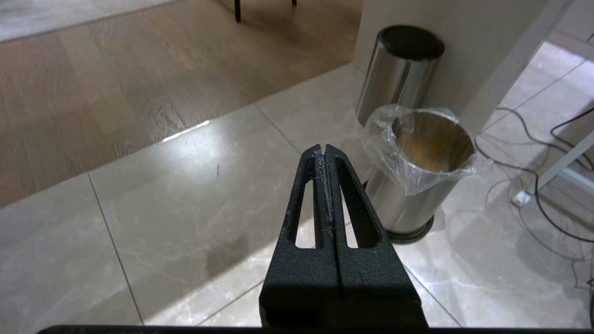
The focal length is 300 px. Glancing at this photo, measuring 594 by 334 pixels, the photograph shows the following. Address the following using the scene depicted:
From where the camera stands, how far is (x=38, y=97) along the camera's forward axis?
3.836ft

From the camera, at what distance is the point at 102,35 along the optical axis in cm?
146.9

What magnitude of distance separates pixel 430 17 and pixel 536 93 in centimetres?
67.8

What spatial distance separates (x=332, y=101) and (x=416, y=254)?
26.12 inches

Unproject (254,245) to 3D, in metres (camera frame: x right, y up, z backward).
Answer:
(-0.119, -0.195, -0.813)

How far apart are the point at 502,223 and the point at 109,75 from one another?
1.565 meters

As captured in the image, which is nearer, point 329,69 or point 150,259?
point 150,259

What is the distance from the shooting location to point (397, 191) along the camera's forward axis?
70.4cm

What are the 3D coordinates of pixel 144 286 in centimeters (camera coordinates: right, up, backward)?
(-37.8, -27.7, -73.2)

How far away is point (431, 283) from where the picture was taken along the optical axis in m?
0.767

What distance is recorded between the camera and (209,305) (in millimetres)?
710

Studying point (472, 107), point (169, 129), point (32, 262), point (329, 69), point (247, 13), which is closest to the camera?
point (32, 262)

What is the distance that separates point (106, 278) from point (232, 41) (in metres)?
1.176

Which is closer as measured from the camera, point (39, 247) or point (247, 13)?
point (39, 247)

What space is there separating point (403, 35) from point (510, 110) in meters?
0.599

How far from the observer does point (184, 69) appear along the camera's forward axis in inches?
51.80

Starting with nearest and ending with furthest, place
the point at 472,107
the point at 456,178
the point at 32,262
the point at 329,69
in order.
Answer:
the point at 456,178, the point at 32,262, the point at 472,107, the point at 329,69

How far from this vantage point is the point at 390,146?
64.2 cm

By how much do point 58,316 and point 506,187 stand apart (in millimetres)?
1281

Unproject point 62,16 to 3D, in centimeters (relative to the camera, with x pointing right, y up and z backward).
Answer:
(-124.0, 82.2, -156.1)

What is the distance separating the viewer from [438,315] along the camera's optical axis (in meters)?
0.720

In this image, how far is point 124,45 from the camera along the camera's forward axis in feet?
4.669

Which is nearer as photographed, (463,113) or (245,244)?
(245,244)
